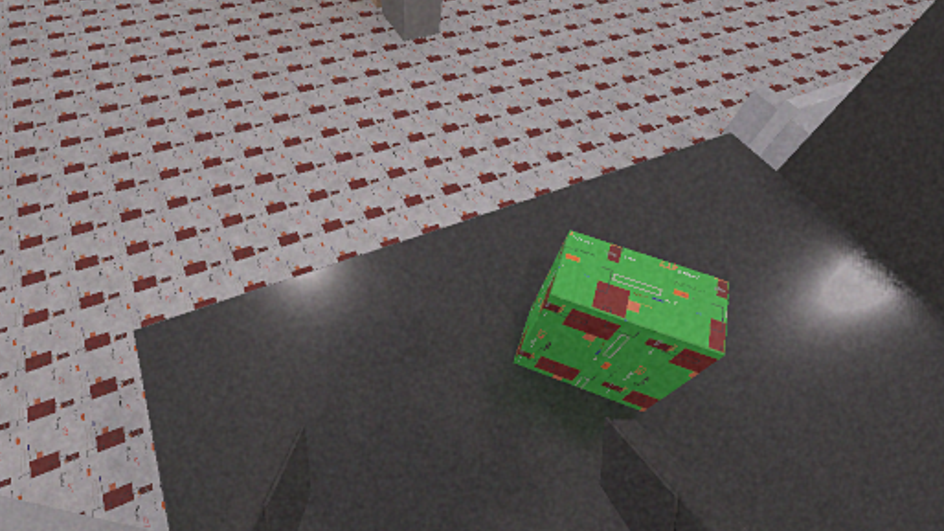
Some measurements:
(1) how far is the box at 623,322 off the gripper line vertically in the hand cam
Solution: Up: 1 mm.
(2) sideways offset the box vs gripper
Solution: Right: 103 mm.
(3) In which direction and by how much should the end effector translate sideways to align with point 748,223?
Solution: Right: 291 mm.
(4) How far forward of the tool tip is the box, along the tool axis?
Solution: 131 mm.
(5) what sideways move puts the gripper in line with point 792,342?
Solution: Right: 279 mm.
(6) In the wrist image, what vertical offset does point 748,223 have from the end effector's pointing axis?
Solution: Up: 45 mm.
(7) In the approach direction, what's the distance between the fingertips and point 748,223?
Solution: 310 mm.
